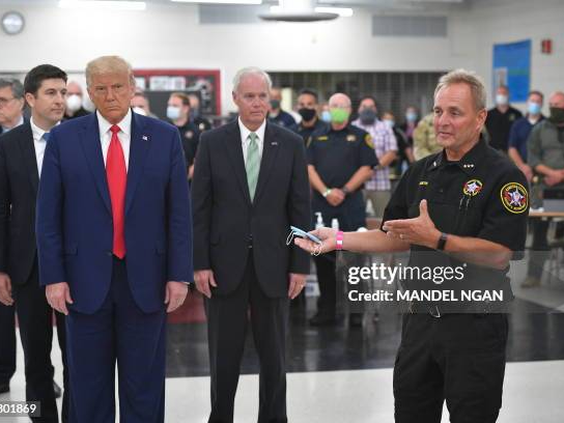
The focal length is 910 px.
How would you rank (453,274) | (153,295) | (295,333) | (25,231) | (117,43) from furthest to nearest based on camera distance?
(117,43)
(295,333)
(25,231)
(153,295)
(453,274)

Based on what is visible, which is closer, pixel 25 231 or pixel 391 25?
pixel 25 231

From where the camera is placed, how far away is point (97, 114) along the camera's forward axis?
3308 millimetres

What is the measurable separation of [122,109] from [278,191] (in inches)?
40.4

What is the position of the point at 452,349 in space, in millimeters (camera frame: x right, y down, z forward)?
(500, 406, 2674)

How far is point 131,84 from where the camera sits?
3285 mm

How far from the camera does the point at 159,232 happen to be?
3305 mm

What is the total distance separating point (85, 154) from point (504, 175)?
57.5 inches

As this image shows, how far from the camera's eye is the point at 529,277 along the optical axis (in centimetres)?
757

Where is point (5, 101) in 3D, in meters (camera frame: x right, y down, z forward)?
(-1.40, -0.56, 4.60)

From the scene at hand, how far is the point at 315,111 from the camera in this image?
25.7 ft

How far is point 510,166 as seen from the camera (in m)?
2.66

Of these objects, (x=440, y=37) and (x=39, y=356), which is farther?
(x=440, y=37)

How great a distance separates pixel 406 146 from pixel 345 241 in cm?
1023

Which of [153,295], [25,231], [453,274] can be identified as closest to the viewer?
[453,274]

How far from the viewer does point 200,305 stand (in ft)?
24.8

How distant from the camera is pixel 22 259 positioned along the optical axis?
3.87m

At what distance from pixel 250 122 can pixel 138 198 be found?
0.97m

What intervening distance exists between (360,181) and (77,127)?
12.5ft

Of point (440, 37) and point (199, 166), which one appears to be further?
point (440, 37)

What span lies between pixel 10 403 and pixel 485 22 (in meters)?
15.1

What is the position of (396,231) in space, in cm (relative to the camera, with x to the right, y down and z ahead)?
(33, 6, 264)

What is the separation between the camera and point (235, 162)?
4.04 m
